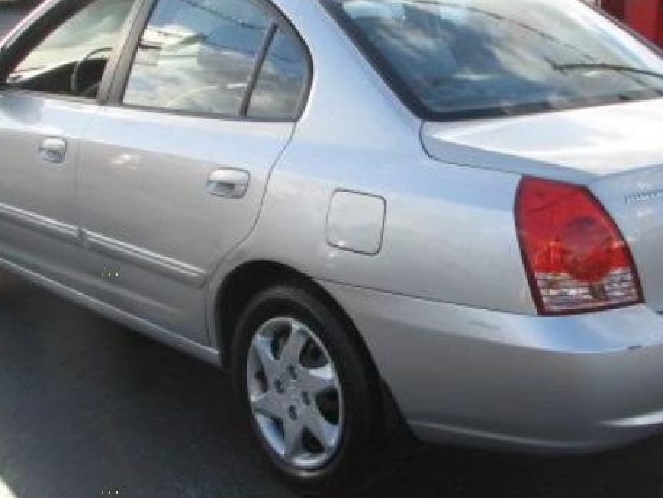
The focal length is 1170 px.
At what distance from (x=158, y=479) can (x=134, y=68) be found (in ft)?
4.87

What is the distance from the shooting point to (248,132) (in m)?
3.75

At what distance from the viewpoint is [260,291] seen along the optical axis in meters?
3.75

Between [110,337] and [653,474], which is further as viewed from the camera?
[110,337]

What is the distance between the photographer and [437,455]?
400 cm

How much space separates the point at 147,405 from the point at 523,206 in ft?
6.25

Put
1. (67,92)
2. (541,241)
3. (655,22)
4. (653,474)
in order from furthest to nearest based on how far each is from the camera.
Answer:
(655,22)
(67,92)
(653,474)
(541,241)

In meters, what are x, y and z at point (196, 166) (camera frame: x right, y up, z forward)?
(-0.44, 0.27, 3.84)

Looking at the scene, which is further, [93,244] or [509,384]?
[93,244]

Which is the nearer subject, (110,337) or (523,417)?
(523,417)

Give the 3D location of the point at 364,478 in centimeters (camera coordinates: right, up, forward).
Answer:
(10, -68, 354)

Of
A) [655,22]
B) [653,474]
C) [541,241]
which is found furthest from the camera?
[655,22]

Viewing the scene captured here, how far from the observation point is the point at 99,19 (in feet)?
15.4

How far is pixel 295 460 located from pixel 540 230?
1163 millimetres

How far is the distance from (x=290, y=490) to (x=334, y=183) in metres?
0.99

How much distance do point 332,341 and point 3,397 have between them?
1615mm

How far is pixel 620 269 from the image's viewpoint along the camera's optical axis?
120 inches

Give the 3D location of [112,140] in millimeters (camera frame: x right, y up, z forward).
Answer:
(-777, 387, 4205)

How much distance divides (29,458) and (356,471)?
3.79ft

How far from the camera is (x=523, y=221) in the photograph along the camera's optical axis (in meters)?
3.03

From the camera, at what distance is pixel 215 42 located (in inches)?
160

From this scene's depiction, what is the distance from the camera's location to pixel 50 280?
186 inches

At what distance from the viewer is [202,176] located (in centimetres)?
381
